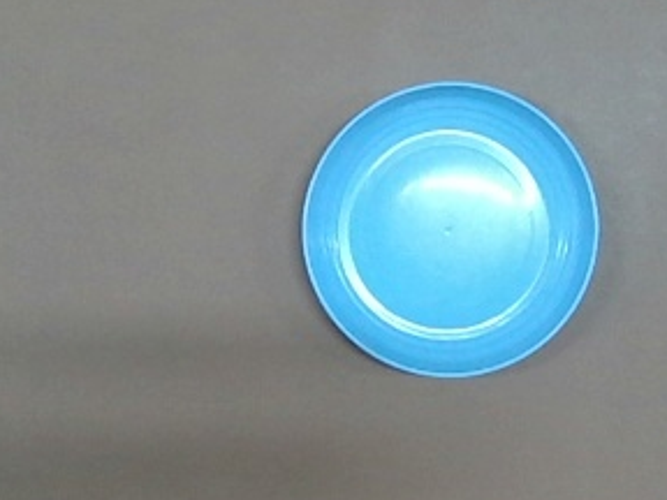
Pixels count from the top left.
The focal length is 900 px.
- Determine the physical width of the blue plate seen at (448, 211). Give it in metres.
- Somewhere near 0.198 metres.
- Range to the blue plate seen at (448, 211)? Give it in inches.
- Depth: 24.2 inches.
